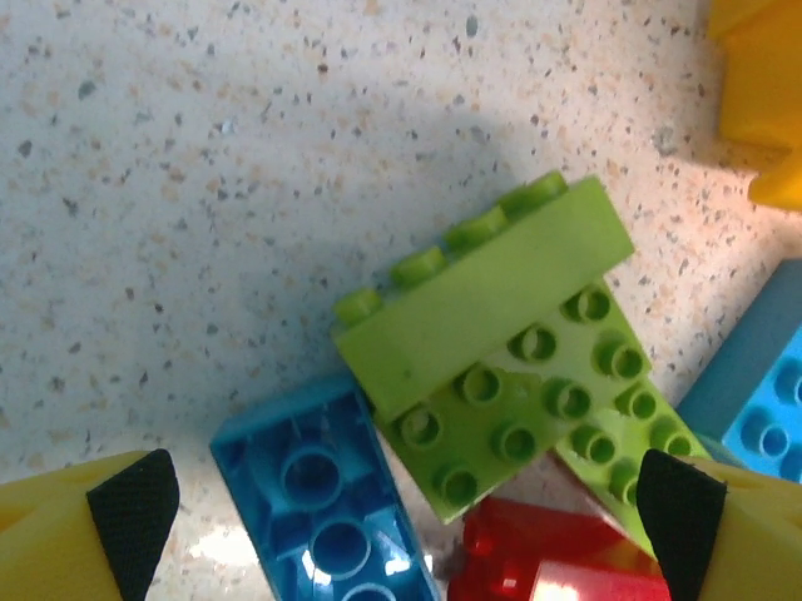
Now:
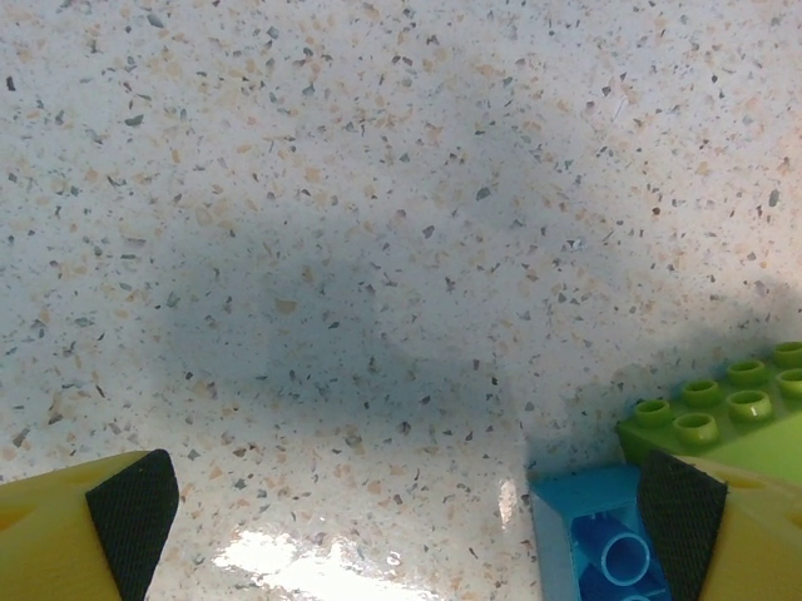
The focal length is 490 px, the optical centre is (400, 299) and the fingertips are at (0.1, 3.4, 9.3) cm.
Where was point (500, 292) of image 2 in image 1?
[140, 203]
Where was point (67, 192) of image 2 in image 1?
out of view
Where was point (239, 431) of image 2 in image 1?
out of view
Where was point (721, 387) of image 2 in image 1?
[446, 255]
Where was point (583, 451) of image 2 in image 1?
[294, 366]
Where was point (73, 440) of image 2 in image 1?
out of view
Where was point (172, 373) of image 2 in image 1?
out of view
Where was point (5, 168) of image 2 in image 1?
out of view
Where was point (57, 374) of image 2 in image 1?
out of view
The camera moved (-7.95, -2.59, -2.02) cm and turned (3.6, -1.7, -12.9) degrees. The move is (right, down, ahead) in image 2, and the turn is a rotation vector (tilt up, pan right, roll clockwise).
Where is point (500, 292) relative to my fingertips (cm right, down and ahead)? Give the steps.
Same point in image 1: (140, 203)
Lens distortion: small
Without the rotation = (140, 203) rotated by (-3.6, 1.7, 12.9) degrees = (185, 183)
Parallax in x = 185 − 500 = -315 px
Pixels from centre = 185 − 400 = -215 px
Depth = (focal length × move right − pixels from centre × move ahead) / parallax = (490 × (-7.95) − (-215) × (-2.02)) / (-315) = (-3895.5 − 434.3) / (-315) = -4329.8 / (-315) = 13.7 cm
Right of the camera = (x − centre x) × depth / focal length = (500 − 400) × 13.7 / 490 = 2.8 cm
Down from the camera = (y − centre y) × depth / focal length = (292 − 299) × 13.7 / 490 = -0.2 cm
From the fingertips = (right, down, depth) − fingertips = (2.8, -0.2, 13.7) − (0.1, 3.4, 9.3) = (2.7, -3.6, 4.4) cm
Between the fingers? no
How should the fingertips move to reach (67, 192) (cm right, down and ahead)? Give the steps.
Same point in image 1: out of view, so can't triangulate
Estimated depth ≈ 11.8 cm
Right of the camera ≈ -8.2 cm
Down from the camera ≈ -2.6 cm
From the fingertips = (right, down, depth) − fingertips = (-8.2, -2.6, 11.8) − (0.1, 3.4, 9.3) = (-8.3, -6.0, 2.5) cm
Between the fingers? no
